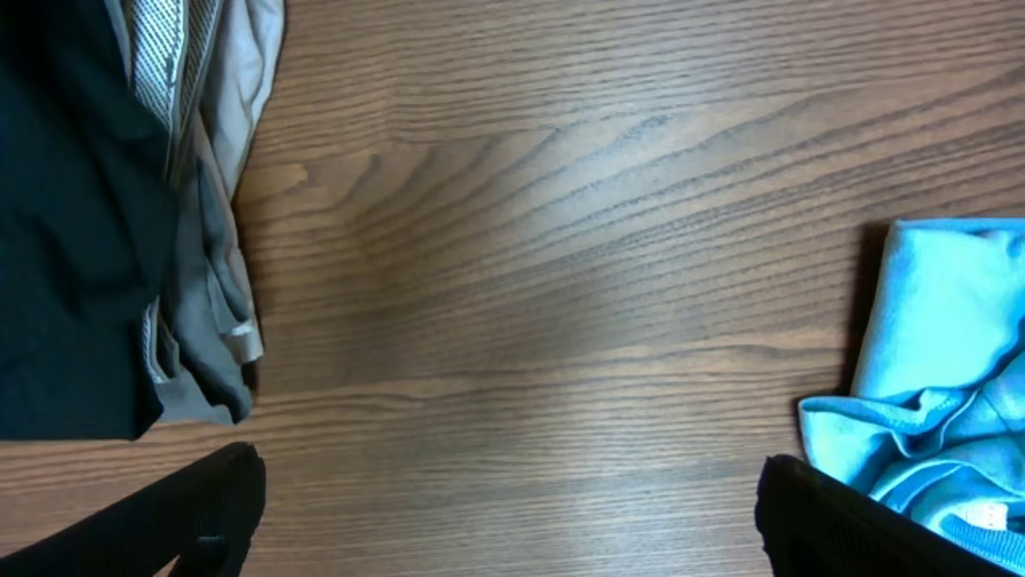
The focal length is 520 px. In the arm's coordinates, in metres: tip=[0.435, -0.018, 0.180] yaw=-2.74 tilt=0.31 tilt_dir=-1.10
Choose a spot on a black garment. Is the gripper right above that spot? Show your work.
Black garment: pixel (87, 199)
Spot straight below the gripper: (521, 301)
Offset right in the image ~ -0.132 m
Offset up in the image ~ 0.050 m
Image right, in the arm's axes = (cos(yaw), sin(yaw)) = (cos(-2.74), sin(-2.74)) = (-0.920, -0.391)
Image up, in the arm's axes = (-sin(yaw), cos(yaw)) = (0.391, -0.920)
Move = offset right * image right + offset up * image up = -0.132 * (-0.920, -0.391) + 0.050 * (0.391, -0.920) = (0.141, 0.006) m
Goal = tip + move = (0.435, -0.018) + (0.141, 0.006) = (0.576, -0.012) m
Length of the move = sqrt(0.141**2 + 0.006**2) = 0.141 m
Lined up (within 0.02 m)? 0.141 >= 0.02, so no
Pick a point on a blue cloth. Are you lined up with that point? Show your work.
Blue cloth: pixel (916, 439)
Spot straight below the gripper: (521, 301)
Offset right in the image ~ 0.199 m
Offset up in the image ~ -0.064 m
Image right, in the arm's axes = (cos(yaw), sin(yaw)) = (cos(-2.74), sin(-2.74)) = (-0.920, -0.391)
Image up, in the arm's axes = (-sin(yaw), cos(yaw)) = (0.391, -0.920)
Move = offset right * image right + offset up * image up = 0.199 * (-0.920, -0.391) + (-0.064) * (0.391, -0.920) = (-0.208, -0.019) m
Goal = tip + move = (0.435, -0.018) + (-0.208, -0.019) = (0.227, -0.037) m
Length of the move = sqrt((-0.208)**2 + (-0.019)**2) = 0.209 m
Lined up (within 0.02 m)? 0.209 >= 0.02, so no
